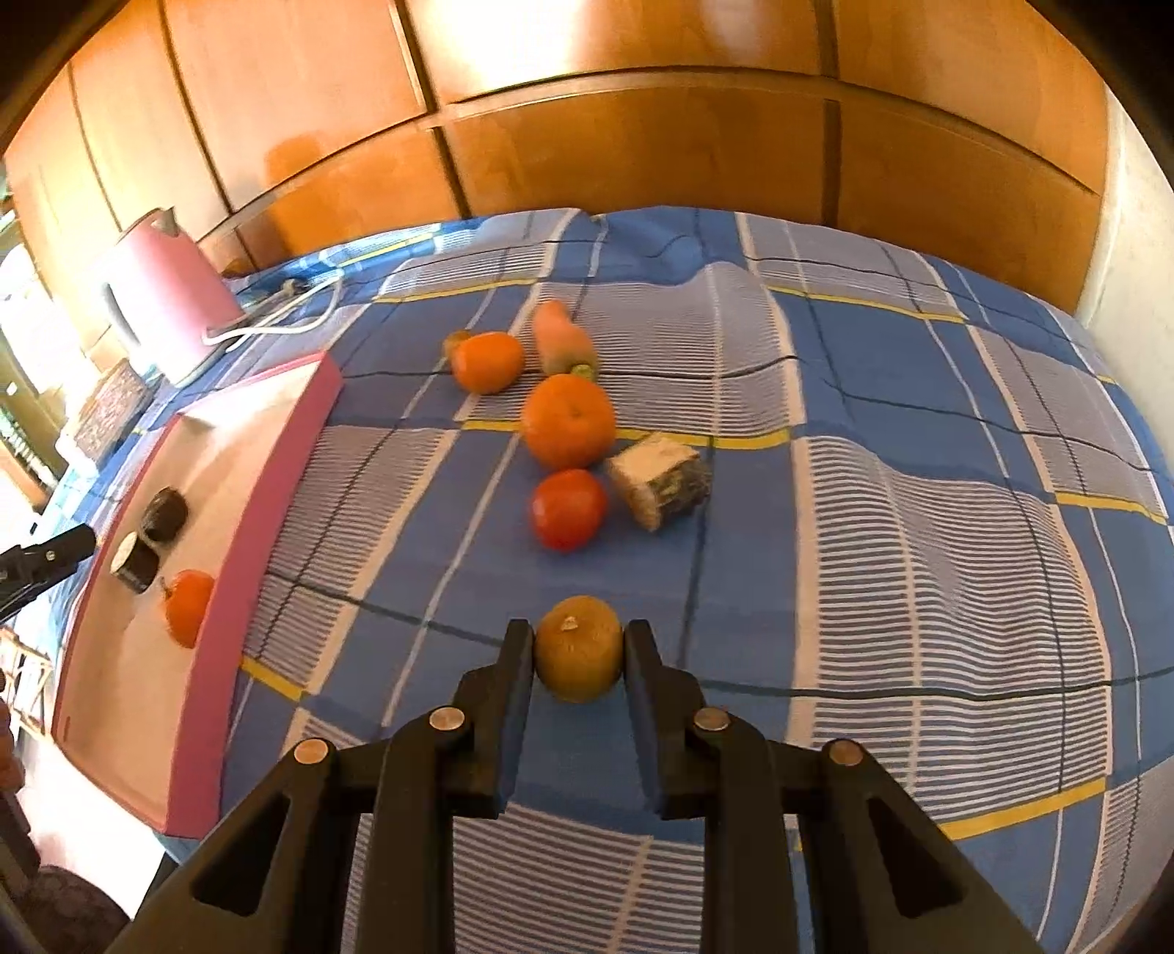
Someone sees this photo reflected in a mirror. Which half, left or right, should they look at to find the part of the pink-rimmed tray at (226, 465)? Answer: right
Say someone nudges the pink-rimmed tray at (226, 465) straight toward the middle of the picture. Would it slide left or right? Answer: right
